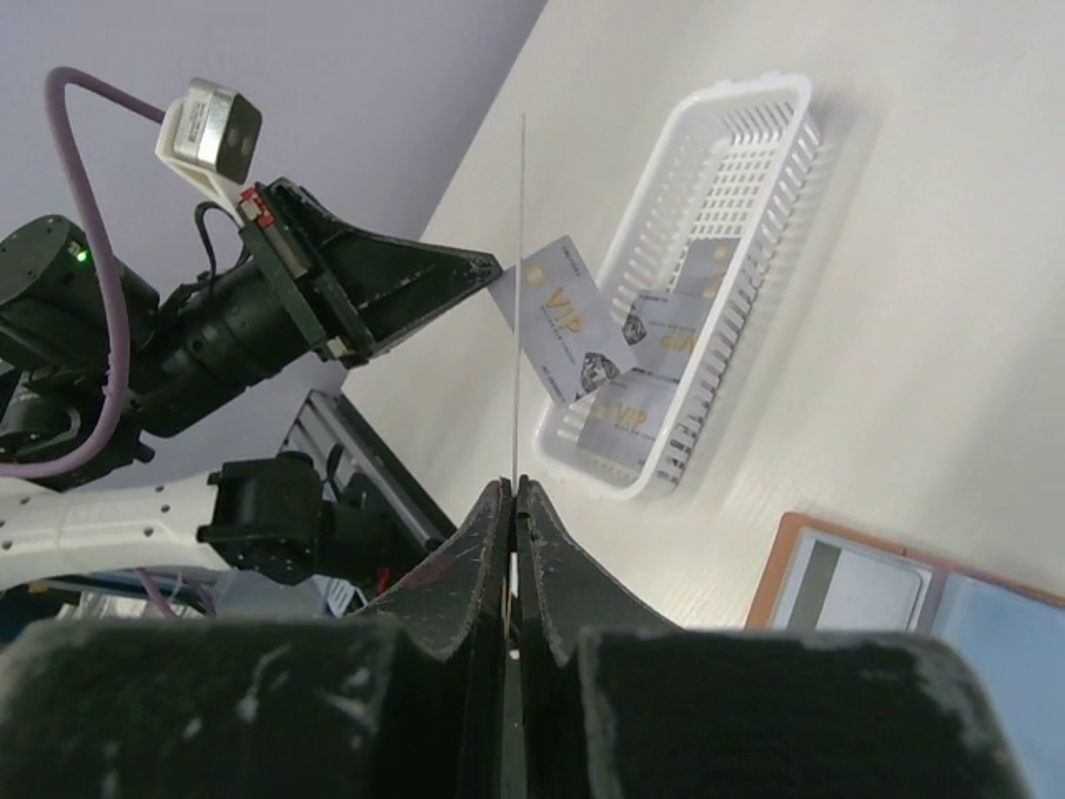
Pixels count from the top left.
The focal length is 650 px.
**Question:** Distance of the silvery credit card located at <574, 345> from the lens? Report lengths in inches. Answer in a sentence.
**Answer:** In camera coordinates, the silvery credit card located at <574, 345> has a depth of 13.6in.

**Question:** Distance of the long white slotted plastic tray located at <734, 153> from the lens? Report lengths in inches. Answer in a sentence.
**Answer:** In camera coordinates, the long white slotted plastic tray located at <734, 153> has a depth of 17.5in.

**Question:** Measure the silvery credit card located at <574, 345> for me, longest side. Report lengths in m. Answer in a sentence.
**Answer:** The longest side of the silvery credit card located at <574, 345> is approximately 0.080m.

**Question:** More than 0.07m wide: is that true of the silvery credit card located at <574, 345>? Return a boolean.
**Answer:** False

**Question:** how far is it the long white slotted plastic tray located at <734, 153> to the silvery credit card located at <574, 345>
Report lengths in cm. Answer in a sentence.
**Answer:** As the crow flies, the long white slotted plastic tray located at <734, 153> to the silvery credit card located at <574, 345> is 20.7cm.

